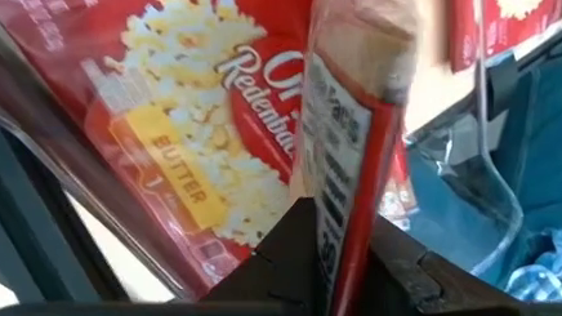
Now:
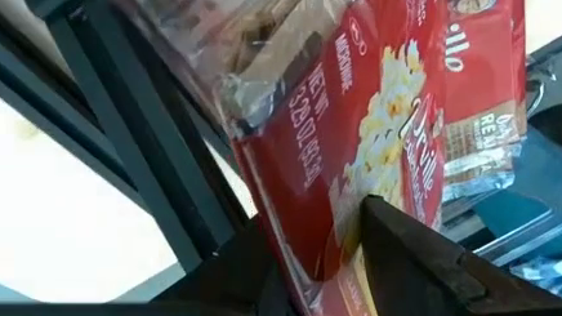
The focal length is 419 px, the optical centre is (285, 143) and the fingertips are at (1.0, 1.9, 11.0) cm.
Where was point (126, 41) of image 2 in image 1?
[8, 147]
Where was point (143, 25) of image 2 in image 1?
[24, 136]
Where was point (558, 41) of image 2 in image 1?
[438, 118]
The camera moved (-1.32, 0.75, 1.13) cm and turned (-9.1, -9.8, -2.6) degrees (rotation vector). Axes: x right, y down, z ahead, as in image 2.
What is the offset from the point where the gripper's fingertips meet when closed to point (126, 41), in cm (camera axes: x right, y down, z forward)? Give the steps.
In image 1: (8, 147)
Lens distortion: small
Without the rotation = (8, 147) rotated by (9.1, 9.8, 2.6) degrees = (100, 72)
Shift in y = 72 - 41 = 31 px
Pixels from centre = 72 - 143 = -71 px
Depth = (focal length * move down - pixels from centre * move ahead) / shift = (419 * 0.75 - (-71) * 1.13) / 31 = (314.25 - (-80.23)) / 31 = 394.48 / 31 = 12.7 cm
Right of the camera = (x - centre x) * depth / focal length = (126 - 285) * 12.7 / 419 = -4.8 cm
Down from the camera = (y - centre y) * depth / focal length = (41 - 143) * 12.7 / 419 = -3.1 cm
From the fingertips = (right, down, depth) - fingertips = (-4.8, -3.1, 12.7) - (1.0, 1.9, 11.0) = (-5.8, -5.0, 1.7) cm
If I closed now, would that point be between the fingertips? no
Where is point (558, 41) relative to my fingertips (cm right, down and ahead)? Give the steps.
In image 1: (438, 118)
Lens distortion: small, but there's too little parallax to triangulate reliably
Depth ≈ 28.6 cm
Right of the camera ≈ 18.9 cm
Down from the camera ≈ -7.0 cm
From the fingertips = (right, down, depth) - fingertips = (18.9, -7.0, 28.6) - (1.0, 1.9, 11.0) = (17.9, -8.9, 17.6) cm
If I closed now, would that point be between the fingertips? no
